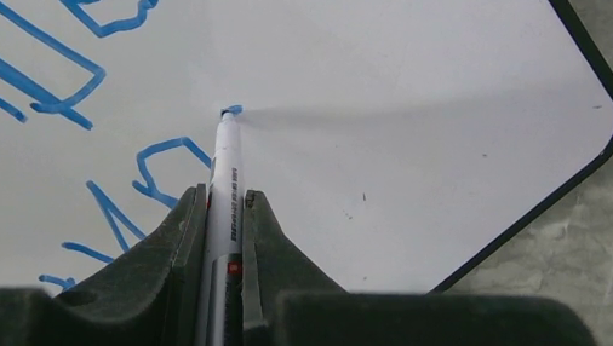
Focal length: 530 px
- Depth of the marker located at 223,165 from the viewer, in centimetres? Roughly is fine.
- 15 cm
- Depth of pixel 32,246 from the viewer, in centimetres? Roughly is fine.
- 20 cm
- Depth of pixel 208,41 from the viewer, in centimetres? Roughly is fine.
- 17 cm
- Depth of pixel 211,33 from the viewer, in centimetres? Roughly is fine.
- 17 cm
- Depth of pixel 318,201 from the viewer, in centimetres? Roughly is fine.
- 22 cm
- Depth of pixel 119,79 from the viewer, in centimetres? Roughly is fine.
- 17 cm
